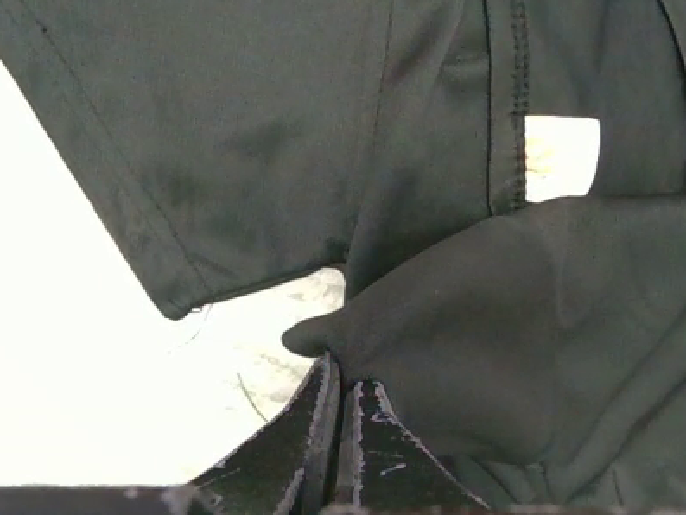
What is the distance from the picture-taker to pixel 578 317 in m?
0.25

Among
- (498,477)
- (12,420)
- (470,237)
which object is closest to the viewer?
(470,237)

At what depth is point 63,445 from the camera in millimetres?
249

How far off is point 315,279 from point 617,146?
120mm

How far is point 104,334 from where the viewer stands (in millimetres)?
242

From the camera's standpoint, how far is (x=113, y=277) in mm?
238

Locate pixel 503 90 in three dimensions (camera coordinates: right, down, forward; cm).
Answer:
(5.5, -5.7, 23.1)

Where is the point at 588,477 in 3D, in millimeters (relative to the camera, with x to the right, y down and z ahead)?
(101, 91, 269)

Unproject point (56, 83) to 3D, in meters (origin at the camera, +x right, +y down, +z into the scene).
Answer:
(-0.092, -0.055, 0.223)

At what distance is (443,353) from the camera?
0.727ft

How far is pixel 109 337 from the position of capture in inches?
9.54

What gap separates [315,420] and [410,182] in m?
0.14

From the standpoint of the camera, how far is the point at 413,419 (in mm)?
225

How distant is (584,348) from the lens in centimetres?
25.1

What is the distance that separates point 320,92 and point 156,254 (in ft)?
0.26

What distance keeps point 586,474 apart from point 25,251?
0.23 meters

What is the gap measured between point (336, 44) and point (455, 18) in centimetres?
4.1

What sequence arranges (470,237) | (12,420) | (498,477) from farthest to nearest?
(498,477) > (12,420) > (470,237)

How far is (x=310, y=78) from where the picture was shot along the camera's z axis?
22.9cm

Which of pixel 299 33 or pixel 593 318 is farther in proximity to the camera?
pixel 593 318

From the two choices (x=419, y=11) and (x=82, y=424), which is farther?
(x=82, y=424)
